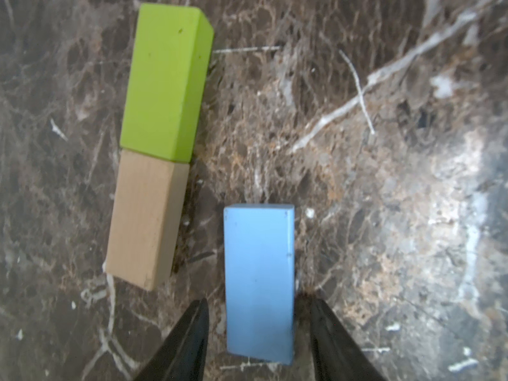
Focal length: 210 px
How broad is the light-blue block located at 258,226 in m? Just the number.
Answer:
0.029
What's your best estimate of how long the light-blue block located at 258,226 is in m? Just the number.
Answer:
0.062
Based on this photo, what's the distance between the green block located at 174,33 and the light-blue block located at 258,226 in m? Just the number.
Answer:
0.084
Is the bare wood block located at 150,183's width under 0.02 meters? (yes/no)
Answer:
no
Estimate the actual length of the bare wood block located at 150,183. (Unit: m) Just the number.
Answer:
0.058
